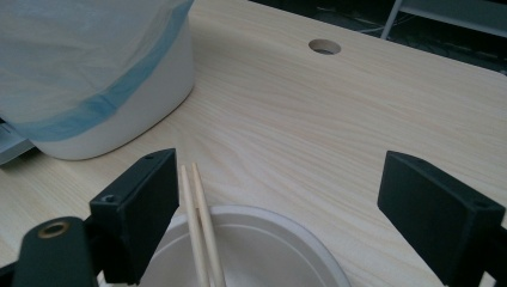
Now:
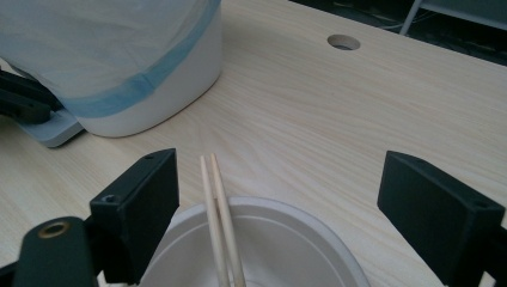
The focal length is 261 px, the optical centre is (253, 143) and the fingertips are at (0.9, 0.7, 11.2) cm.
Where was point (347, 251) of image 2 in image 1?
[329, 255]
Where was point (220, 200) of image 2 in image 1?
[202, 209]
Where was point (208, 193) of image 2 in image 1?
[189, 203]
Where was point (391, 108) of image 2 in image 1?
[372, 110]
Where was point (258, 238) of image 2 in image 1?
[241, 246]
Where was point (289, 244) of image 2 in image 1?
[273, 250]
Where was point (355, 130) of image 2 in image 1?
[338, 134]
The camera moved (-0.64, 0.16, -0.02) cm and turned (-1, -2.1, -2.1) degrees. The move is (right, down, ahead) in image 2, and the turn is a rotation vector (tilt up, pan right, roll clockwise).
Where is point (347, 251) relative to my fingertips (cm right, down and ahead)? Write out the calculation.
Match in image 1: (329, 255)
Lens distortion: small
Without the rotation = (329, 255) rotated by (1, 2.1, 2.1) degrees = (335, 254)
Parallax in x = 335 - 347 = -12 px
Pixels from centre = 335 - 253 = 82 px
Depth = (focal length × move right - pixels from centre × move ahead) / parallax = (261 × (-0.64) - 82 × (-0.02)) / (-12) = (-167.04 - (-1.64)) / (-12) = -165.4 / (-12) = 13.8 cm
Right of the camera = (x - centre x) × depth / focal length = (347 - 253) × 13.8 / 261 = 5.0 cm
Down from the camera = (y - centre y) × depth / focal length = (251 - 143) × 13.8 / 261 = 5.7 cm
From the fingertips = (right, down, depth) - fingertips = (5.0, 5.7, 13.8) - (0.9, 0.7, 11.2) = (4.1, 5.0, 2.6) cm
Is that point where the fingertips would close? no
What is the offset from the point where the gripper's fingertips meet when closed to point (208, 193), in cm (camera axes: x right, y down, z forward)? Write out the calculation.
Match in image 1: (189, 203)
Lens distortion: small
Without the rotation = (189, 203) rotated by (1, 2.1, 2.1) degrees = (197, 196)
Parallax in x = 197 - 208 = -11 px
Pixels from centre = 197 - 253 = -56 px
Depth = (focal length × move right - pixels from centre × move ahead) / parallax = (261 × (-0.64) - (-56) × (-0.02)) / (-11) = (-167.04 - 1.12) / (-11) = -168.16 / (-11) = 15.3 cm
Right of the camera = (x - centre x) × depth / focal length = (208 - 253) × 15.3 / 261 = -2.6 cm
Down from the camera = (y - centre y) × depth / focal length = (193 - 143) × 15.3 / 261 = 2.9 cm
From the fingertips = (right, down, depth) - fingertips = (-2.6, 2.9, 15.3) - (0.9, 0.7, 11.2) = (-3.5, 2.2, 4.1) cm
Is that point where the fingertips would close? no
